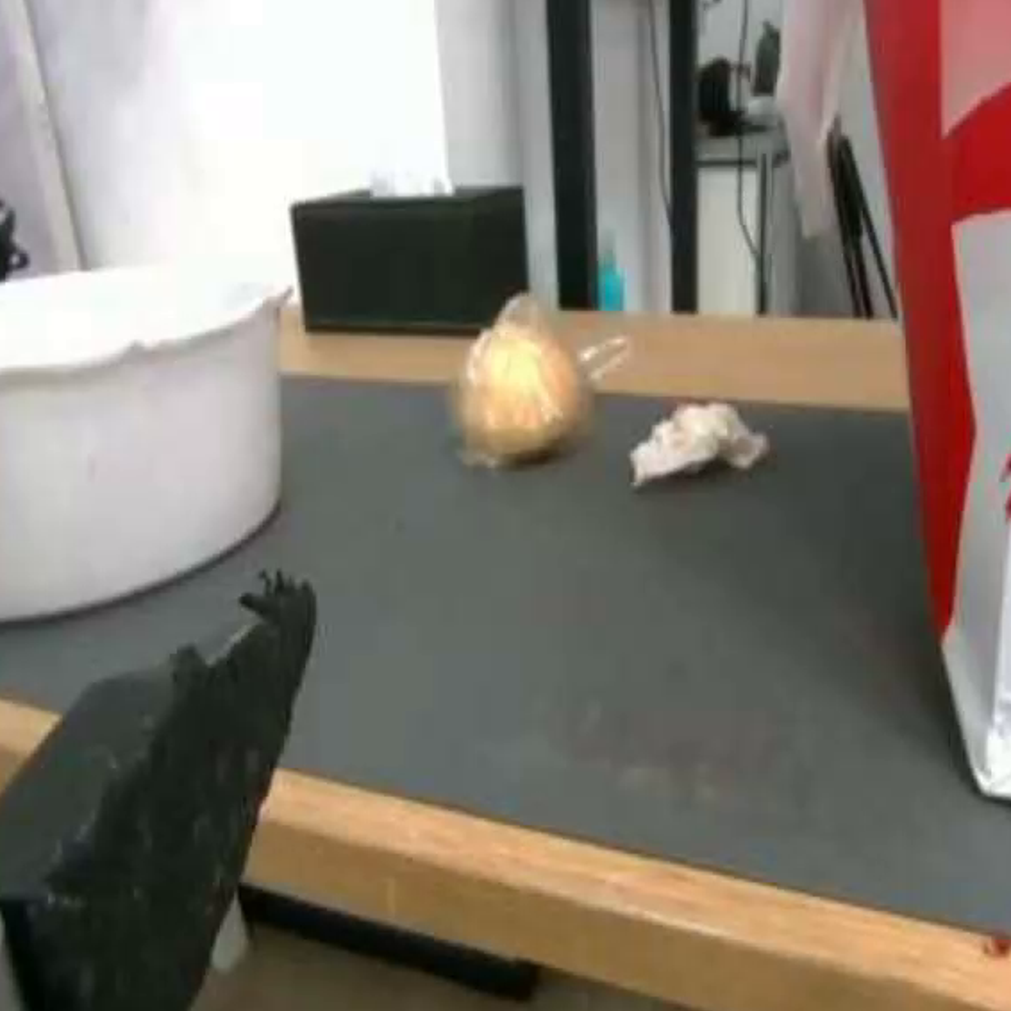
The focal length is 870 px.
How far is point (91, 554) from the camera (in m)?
0.395
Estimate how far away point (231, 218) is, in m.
1.056
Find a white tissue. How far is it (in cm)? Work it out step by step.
Pixel: (704, 434)
Edge pixels: (632, 450), (752, 430)
Apparent span = √((752 - 632)² + (450 - 430)²) = 122 px
Physical span ≈ 7.2 cm
Depth = focal length · physical span / apparent span = 870 · 7.2 / 122 = 51.3 cm
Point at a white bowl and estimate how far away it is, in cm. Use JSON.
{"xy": [49, 443], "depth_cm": 36.6}
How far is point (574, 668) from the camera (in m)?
0.359
